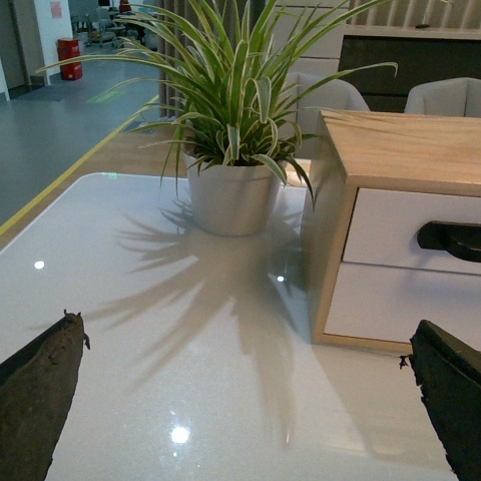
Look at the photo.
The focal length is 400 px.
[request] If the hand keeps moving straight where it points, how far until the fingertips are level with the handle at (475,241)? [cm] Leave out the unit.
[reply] 23.1
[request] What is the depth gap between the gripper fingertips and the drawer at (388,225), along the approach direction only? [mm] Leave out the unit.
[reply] 256
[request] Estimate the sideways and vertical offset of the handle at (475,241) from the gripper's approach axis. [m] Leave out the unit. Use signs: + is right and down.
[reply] [0.231, 0.104]
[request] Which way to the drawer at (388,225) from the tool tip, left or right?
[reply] right
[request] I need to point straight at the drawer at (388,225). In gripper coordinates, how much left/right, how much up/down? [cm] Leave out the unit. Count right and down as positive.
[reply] [16.1, 10.2]
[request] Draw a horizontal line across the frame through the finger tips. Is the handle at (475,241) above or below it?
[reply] above
